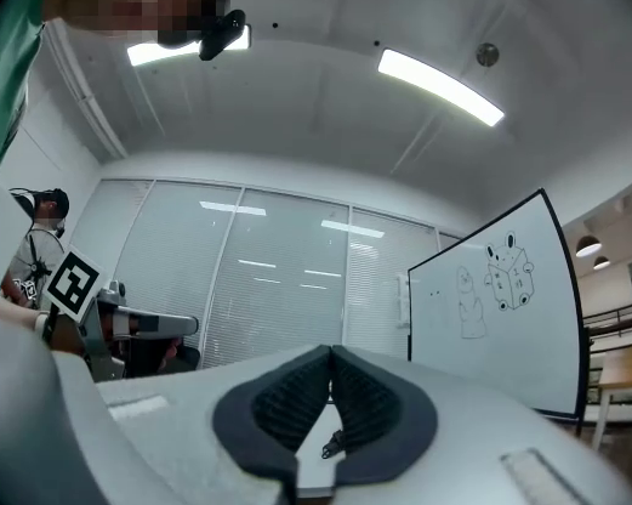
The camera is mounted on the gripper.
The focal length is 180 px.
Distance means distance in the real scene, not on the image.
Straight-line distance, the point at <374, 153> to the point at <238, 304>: 2.48 m.
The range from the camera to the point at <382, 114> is 1.92 m.
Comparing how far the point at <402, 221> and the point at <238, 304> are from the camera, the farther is the point at <402, 221>.
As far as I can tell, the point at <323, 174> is 2.04 m from the camera.
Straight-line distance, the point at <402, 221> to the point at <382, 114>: 1.41 m.
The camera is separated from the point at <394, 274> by 1.70 m.
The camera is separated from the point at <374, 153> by 2.31 m.
